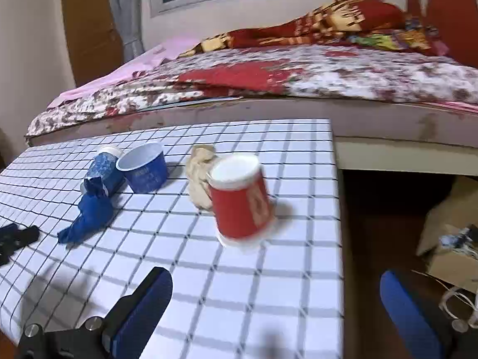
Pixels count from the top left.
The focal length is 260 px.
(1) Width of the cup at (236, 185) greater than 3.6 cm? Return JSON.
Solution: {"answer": true}
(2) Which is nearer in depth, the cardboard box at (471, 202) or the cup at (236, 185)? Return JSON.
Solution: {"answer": "cup"}
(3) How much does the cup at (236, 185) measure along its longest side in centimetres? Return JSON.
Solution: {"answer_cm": 8.8}
